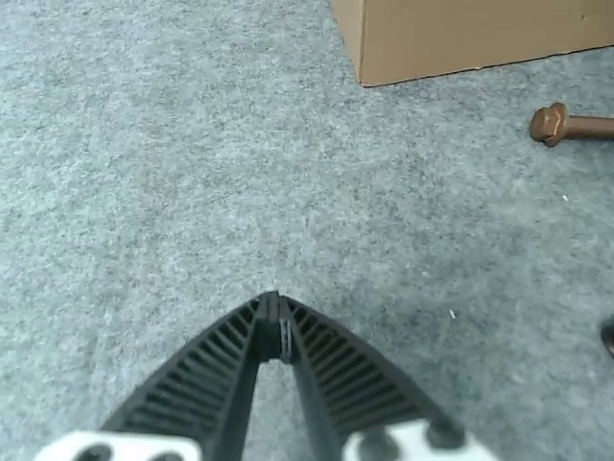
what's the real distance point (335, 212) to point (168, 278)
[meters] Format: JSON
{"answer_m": 0.083}
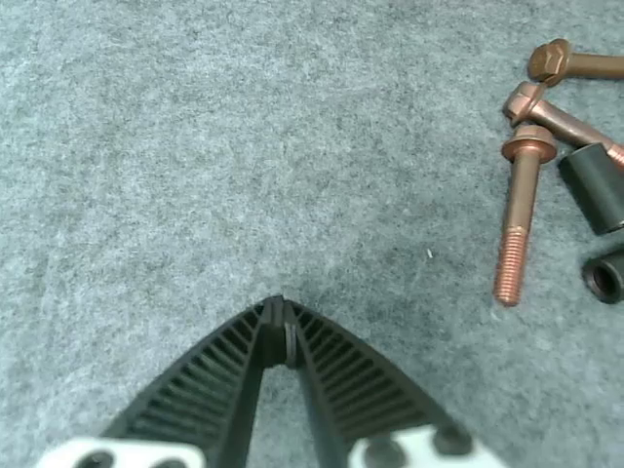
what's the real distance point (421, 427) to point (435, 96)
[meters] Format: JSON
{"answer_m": 0.166}
